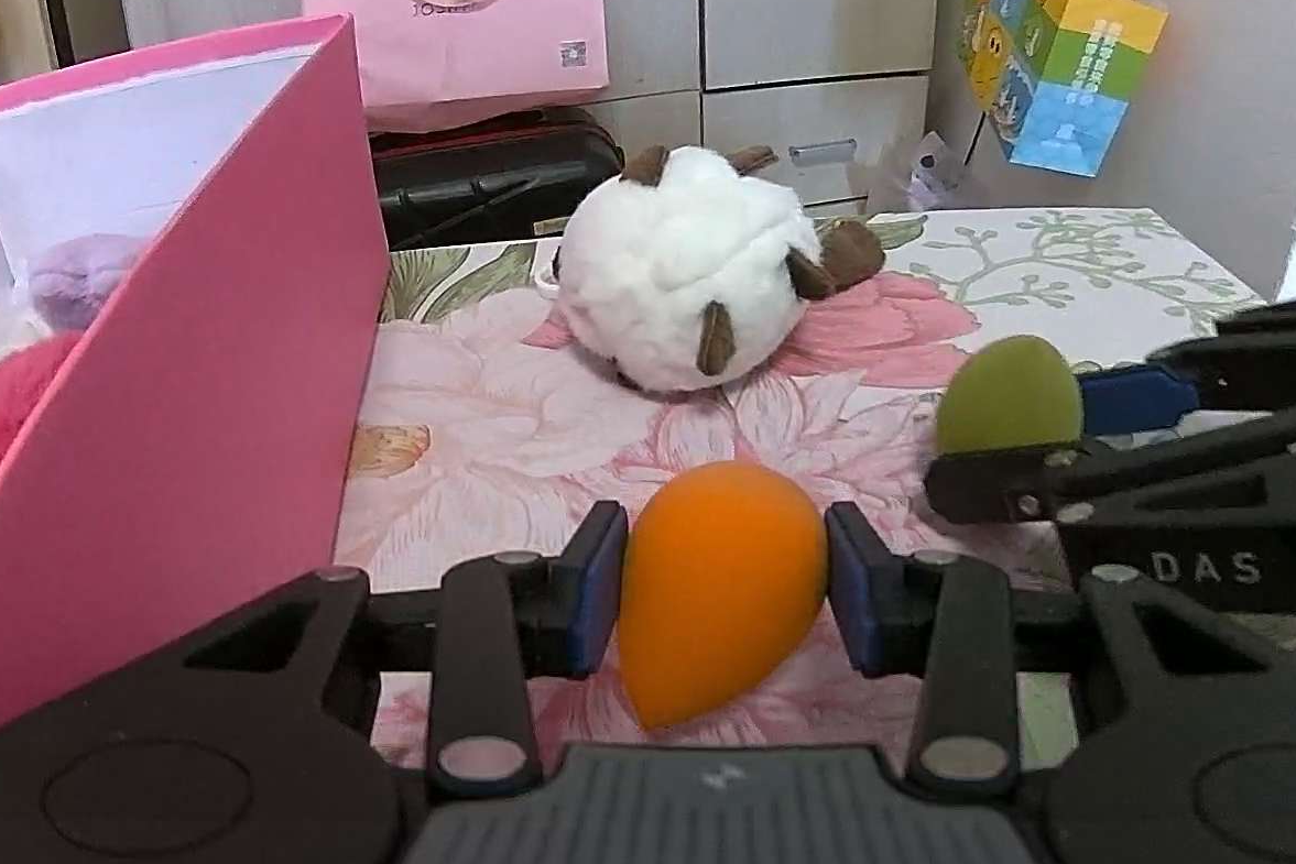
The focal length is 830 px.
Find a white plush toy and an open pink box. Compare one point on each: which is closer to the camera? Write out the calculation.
White plush toy: pixel (681, 283), depth ≈ 23.3 cm
Open pink box: pixel (156, 354), depth ≈ 11.0 cm
Comparison: 11.0 < 23.3
Closer to the camera: open pink box
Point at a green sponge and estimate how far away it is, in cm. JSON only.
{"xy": [1005, 393], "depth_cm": 19.6}
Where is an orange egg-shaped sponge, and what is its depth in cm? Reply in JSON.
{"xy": [714, 587], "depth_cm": 13.4}
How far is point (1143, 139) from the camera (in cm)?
71.5
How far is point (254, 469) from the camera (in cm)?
15.0
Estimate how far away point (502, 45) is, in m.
0.759
